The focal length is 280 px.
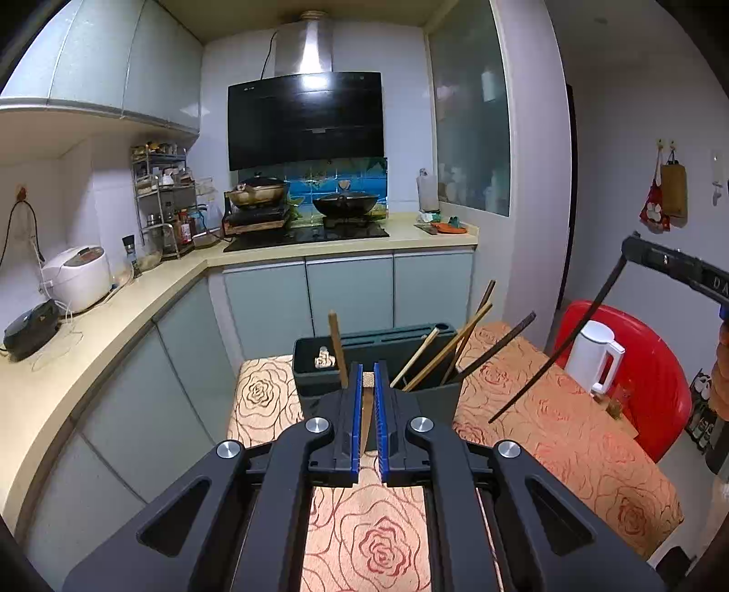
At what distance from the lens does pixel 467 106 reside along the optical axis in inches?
39.78

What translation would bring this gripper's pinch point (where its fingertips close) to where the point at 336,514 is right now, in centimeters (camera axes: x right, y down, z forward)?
(-3.3, 22.9, 14.3)

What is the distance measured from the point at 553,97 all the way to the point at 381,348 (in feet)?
3.769

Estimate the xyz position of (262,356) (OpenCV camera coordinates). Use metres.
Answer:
(-0.488, 0.264, 1.274)

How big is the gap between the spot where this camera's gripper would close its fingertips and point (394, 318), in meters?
1.159

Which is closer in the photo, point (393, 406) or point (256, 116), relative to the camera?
point (393, 406)

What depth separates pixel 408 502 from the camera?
287 mm

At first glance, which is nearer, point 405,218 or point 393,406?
point 393,406

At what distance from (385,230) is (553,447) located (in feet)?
3.851

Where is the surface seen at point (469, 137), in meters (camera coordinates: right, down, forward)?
(0.491, -0.765, 1.080)

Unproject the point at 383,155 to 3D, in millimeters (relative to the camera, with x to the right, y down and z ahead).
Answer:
(109, -791, 1375)

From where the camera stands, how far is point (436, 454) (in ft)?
0.213

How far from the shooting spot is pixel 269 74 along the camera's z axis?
44.89 inches

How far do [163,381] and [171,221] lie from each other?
81.1 cm

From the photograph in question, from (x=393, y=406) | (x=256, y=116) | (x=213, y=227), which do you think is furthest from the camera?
(x=213, y=227)

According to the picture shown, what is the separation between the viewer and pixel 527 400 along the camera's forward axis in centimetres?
42.5

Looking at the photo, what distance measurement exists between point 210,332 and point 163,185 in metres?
0.745

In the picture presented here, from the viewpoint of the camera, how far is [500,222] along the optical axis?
3.179ft

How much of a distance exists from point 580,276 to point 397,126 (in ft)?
6.110

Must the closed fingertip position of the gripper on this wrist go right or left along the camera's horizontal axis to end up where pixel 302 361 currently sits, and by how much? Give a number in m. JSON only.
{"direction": "left", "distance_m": 0.080}

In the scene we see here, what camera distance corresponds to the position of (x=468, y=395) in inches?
18.00

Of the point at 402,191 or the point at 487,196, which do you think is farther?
the point at 402,191

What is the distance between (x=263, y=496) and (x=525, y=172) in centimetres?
107.7

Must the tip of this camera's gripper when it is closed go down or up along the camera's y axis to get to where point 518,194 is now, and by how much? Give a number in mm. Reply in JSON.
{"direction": "up", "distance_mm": 414}

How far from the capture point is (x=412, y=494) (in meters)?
0.296

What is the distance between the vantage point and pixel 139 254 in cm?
98.6

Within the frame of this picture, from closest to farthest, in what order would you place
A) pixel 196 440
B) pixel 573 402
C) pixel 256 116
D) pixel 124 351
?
pixel 573 402 → pixel 124 351 → pixel 196 440 → pixel 256 116
